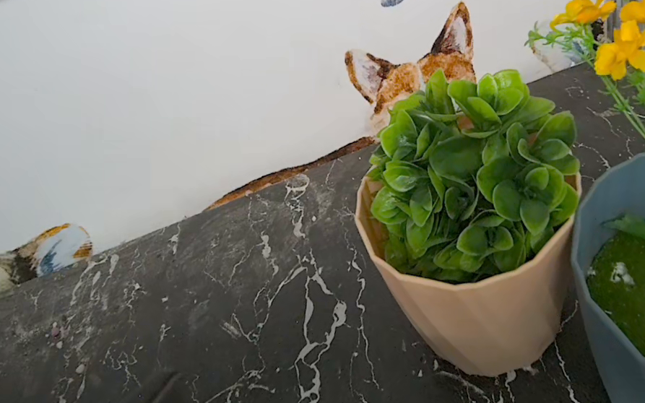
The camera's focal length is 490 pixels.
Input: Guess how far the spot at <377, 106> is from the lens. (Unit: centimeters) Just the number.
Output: 55
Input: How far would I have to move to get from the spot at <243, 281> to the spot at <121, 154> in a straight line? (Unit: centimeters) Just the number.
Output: 19
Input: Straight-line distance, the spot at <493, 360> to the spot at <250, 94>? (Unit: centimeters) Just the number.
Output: 35
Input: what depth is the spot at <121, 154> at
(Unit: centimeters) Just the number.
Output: 56
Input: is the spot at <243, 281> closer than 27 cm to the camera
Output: No
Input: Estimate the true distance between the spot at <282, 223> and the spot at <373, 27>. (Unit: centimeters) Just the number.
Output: 21
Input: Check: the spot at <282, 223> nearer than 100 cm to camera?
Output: Yes
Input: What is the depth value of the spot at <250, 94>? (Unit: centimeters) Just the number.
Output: 53
